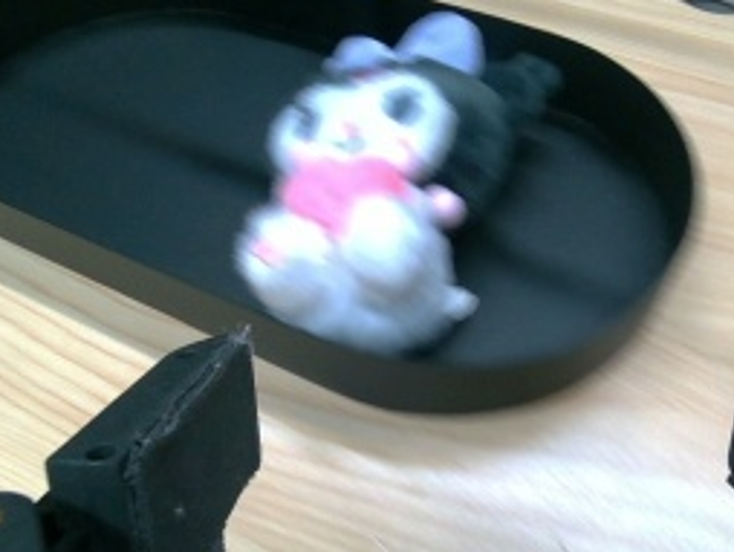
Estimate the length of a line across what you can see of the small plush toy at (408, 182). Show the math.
Physical size ≈ 7.0 cm
Edge pixels: (269, 132), (484, 210)
Apparent size = √((484 − 269)² + (210 − 132)²) = 229 px
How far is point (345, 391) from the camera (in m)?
0.181
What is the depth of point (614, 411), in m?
0.182
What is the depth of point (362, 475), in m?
0.172
